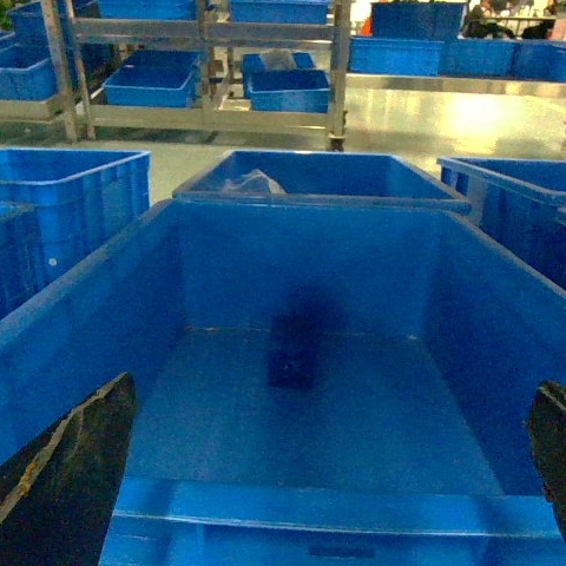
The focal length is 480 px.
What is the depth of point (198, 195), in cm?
53.8
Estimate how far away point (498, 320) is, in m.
0.36
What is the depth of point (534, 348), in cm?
31.3
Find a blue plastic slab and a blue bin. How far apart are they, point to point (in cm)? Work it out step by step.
Blue plastic slab: at (367, 179), depth ≈ 95.7 cm
Blue bin: at (86, 193), depth ≈ 68.5 cm
Difference across the image ≈ 45.5 cm
Depth difference = 95.7 − 68.5 = 27.2 cm
Total distance = √(difference across the image² + depth difference²) = √(45.5² + 27.2²) = 53.0 cm
